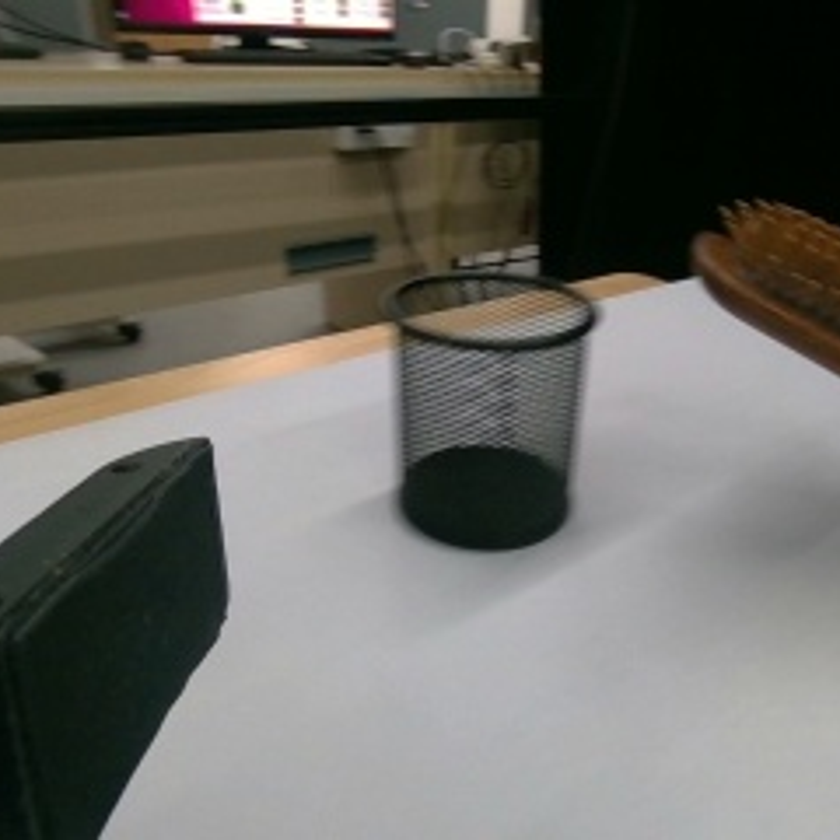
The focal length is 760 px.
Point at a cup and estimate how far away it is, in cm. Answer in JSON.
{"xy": [488, 407], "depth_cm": 29.3}
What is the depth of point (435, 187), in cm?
168.8
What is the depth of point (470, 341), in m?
0.277
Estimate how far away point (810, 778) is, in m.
0.228
